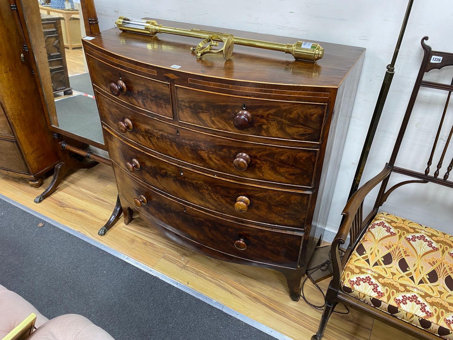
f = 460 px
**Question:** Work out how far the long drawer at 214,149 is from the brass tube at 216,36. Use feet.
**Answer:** Straight line: 1.4ft.

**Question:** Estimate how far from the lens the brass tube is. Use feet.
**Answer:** Estimated at 5.8ft.

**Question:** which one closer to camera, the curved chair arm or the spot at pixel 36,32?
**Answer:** The nearer one is the curved chair arm.

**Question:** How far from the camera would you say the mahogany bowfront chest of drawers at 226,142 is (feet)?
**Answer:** 5.7ft from the camera.

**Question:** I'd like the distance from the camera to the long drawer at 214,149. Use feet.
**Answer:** Close to 5.9ft.

